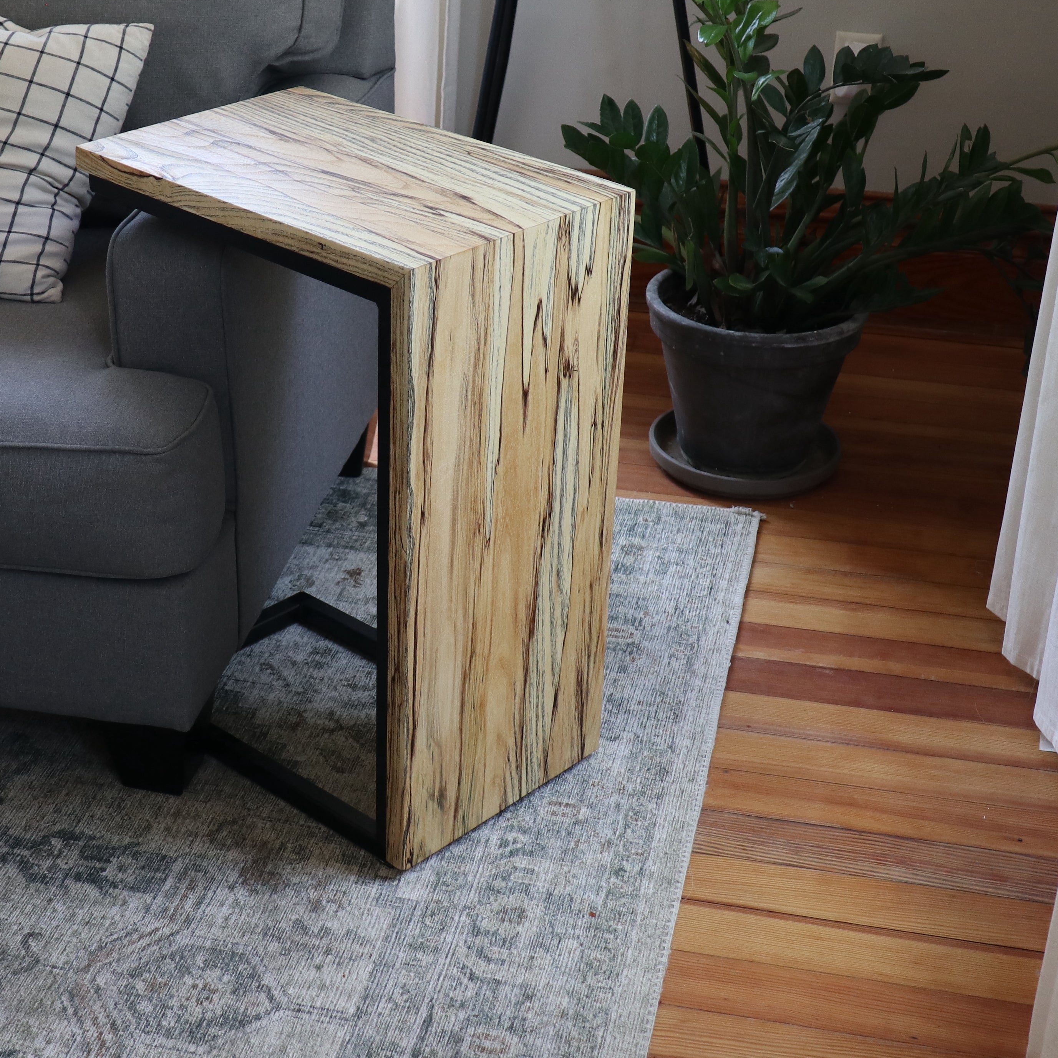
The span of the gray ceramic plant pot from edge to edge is 0.24 m.
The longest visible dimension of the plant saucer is 0.23 m.
